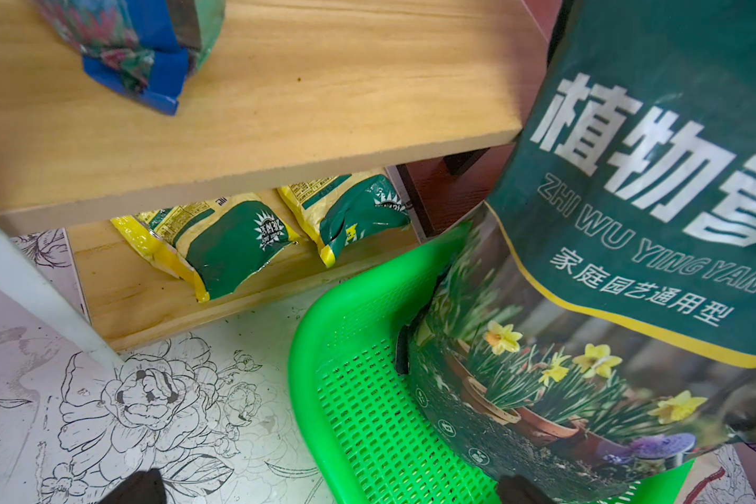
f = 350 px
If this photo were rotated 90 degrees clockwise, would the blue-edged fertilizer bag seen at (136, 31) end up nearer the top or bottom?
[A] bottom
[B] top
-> [B] top
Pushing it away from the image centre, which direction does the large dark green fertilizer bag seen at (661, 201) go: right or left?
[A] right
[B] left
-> [A] right
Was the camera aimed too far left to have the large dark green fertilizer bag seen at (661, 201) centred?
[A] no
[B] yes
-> [B] yes
